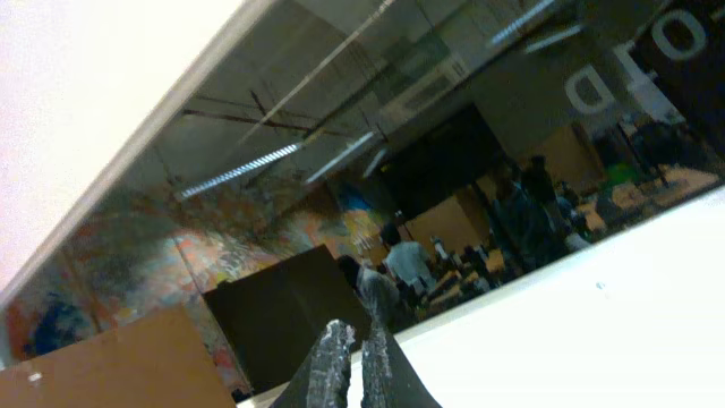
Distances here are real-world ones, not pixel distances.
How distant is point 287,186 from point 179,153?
4.470ft

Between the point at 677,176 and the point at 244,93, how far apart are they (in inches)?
114.41

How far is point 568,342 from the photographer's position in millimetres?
651

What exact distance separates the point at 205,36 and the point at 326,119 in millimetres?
2546

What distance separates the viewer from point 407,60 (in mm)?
3188

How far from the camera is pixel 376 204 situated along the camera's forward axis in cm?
370.5

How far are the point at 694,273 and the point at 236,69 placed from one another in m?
2.732

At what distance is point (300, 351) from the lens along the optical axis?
134.3 centimetres

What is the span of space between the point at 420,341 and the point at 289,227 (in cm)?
321.8

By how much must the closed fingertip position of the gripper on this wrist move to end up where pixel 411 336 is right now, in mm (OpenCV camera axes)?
(123, 277, 768)

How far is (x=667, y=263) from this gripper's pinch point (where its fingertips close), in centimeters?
77.1

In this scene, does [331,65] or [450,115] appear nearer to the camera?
[331,65]

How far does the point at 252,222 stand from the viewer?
11.792 ft

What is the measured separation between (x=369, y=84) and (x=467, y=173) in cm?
118.7

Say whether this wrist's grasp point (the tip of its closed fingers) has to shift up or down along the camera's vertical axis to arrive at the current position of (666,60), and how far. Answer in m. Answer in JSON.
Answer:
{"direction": "up", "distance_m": 0.290}

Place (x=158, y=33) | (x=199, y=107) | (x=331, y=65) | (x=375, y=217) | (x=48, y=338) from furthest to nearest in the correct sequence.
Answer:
(x=375, y=217), (x=331, y=65), (x=199, y=107), (x=48, y=338), (x=158, y=33)

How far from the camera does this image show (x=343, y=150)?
12.131 feet

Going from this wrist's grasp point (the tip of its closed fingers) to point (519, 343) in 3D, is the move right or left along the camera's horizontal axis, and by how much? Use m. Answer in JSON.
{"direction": "right", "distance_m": 0.318}

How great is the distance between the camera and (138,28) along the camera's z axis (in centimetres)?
100.8

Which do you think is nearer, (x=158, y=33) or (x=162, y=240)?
(x=158, y=33)

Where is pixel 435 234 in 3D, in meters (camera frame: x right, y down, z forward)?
(0.673, 0.273, 3.250)

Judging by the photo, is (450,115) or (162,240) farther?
(450,115)

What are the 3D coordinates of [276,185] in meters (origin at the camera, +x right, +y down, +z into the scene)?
(-0.895, -0.194, 4.002)

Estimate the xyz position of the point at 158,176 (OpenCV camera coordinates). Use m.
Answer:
(-1.636, -0.219, 2.974)

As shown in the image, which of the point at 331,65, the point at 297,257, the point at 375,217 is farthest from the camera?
the point at 375,217

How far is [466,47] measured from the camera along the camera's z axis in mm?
3081

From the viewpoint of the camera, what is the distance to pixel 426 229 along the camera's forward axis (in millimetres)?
3289
